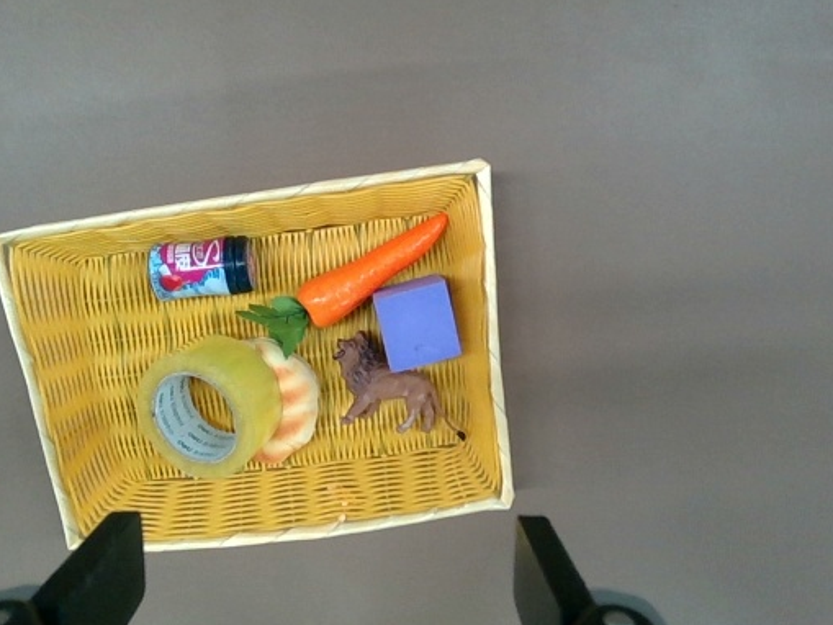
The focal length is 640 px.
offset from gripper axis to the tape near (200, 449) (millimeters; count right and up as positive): -137, -111
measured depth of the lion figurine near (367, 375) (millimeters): 545
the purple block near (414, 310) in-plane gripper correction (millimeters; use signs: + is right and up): +44, +12
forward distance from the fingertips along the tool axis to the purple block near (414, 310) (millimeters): 344
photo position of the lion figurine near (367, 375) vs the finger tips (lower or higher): higher
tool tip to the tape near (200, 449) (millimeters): 408
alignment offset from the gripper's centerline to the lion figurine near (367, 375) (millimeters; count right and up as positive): +6, -49
